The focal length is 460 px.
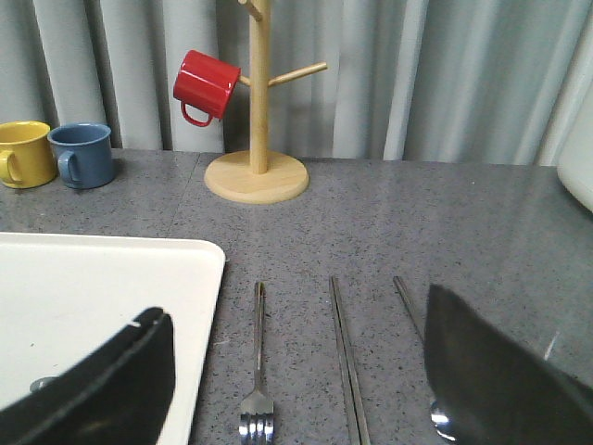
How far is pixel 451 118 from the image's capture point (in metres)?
0.713

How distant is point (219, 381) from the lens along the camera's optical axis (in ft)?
1.196

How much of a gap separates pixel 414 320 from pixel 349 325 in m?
0.062

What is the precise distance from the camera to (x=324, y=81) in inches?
27.31

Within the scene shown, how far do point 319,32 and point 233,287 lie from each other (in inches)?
15.75

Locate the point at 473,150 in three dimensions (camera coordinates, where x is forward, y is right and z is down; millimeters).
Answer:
(750, 295, -100)

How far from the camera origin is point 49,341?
0.388 meters

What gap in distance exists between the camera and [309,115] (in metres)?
0.723

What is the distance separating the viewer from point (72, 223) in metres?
0.538

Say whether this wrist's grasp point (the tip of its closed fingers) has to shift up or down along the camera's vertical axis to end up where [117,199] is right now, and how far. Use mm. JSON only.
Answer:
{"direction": "up", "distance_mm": 47}

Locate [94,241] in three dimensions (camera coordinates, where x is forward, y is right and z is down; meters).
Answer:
(0.496, -0.215, 0.032)

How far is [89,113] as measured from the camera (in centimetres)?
71.3

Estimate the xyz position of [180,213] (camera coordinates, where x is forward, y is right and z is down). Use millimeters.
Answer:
(571, -142, 2)

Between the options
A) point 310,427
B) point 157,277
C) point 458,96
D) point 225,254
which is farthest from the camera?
point 458,96

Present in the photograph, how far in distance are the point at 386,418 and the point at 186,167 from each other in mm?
459

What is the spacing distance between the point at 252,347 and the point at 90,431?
0.334 metres

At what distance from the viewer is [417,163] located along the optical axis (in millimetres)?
733

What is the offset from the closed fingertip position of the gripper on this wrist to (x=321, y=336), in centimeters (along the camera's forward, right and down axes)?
(29.4, 2.2, 8.0)

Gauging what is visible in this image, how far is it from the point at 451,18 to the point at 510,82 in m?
0.137

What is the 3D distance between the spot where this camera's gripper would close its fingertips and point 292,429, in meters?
0.251

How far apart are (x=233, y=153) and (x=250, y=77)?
0.150m

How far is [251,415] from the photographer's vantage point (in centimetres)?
33.3

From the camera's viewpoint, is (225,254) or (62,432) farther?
(225,254)

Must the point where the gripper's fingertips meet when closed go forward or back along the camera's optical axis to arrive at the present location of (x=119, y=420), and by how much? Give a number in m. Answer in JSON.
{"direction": "back", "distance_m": 0.032}

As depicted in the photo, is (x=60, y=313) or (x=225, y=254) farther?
(x=225, y=254)

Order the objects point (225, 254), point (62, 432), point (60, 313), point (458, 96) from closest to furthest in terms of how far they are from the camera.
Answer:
point (62, 432) → point (60, 313) → point (225, 254) → point (458, 96)

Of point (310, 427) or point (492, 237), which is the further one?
point (492, 237)
